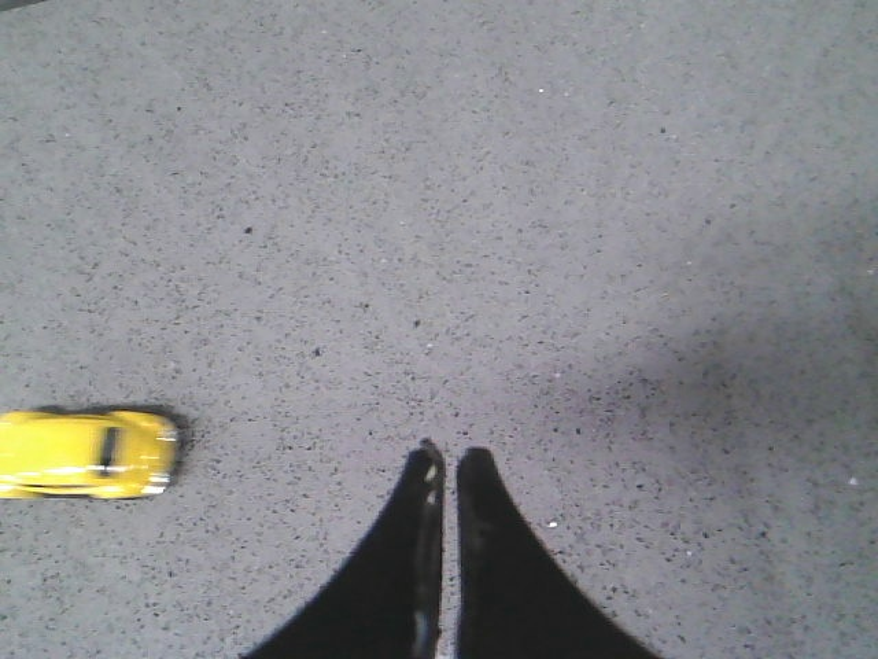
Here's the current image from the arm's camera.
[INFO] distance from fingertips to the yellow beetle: 29.9 centimeters.
